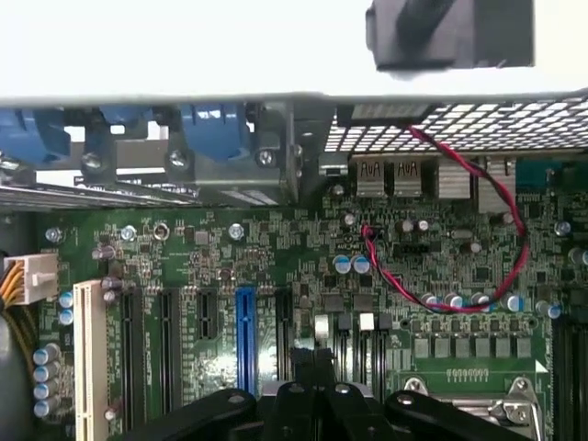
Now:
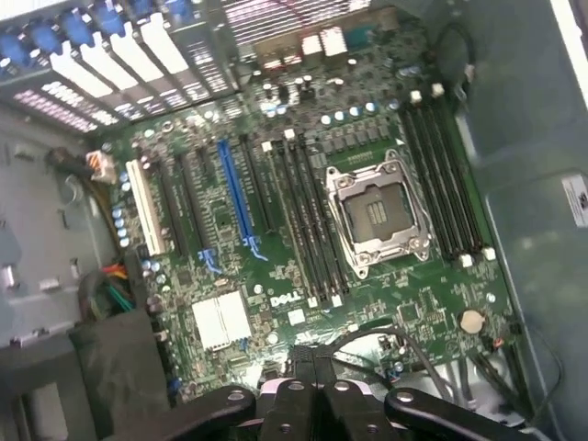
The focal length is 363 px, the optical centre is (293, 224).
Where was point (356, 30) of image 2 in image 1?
[531, 166]
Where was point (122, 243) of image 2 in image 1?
[38, 411]
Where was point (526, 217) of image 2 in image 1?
out of view
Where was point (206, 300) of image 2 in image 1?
out of view
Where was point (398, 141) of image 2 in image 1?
[538, 366]
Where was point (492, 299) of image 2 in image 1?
out of view
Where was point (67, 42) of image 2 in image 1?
out of view
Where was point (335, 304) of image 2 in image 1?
out of view
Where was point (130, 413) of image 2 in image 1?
out of view
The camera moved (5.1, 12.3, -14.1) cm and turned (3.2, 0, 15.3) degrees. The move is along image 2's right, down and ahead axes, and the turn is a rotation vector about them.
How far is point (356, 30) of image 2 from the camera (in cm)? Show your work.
In image 1: (531, 166)
Lens distortion: small
Corrected for the turn = (531, 166) rotated by (-3.2, 0, -15.3) degrees = (507, 127)
Shift in x = 507 - 356 = 151 px
Pixels from centre = 507 - 293 = 214 px
Depth = (focal length * move right - pixels from centre * move ahead) / shift = (363 * 5.1 - 214 * (-14.1)) / 151 = (1851.3 - (-3017.4)) / 151 = 4868.7 / 151 = 32.2 cm
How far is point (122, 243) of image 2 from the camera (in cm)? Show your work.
In image 1: (38, 411)
Lens distortion: small
Corrected for the turn = (38, 411) rotated by (-3.2, 0, -15.3) degrees = (92, 501)
Shift in y = 501 - 243 = 258 px
Pixels from centre = 501 - 224 = 277 px
Depth = (focal length * move down - pixels from centre * move ahead) / shift = (363 * 12.3 - 277 * (-14.1)) / 258 = (4464.9 - (-3905.7)) / 258 = 8370.6 / 258 = 32.4 cm
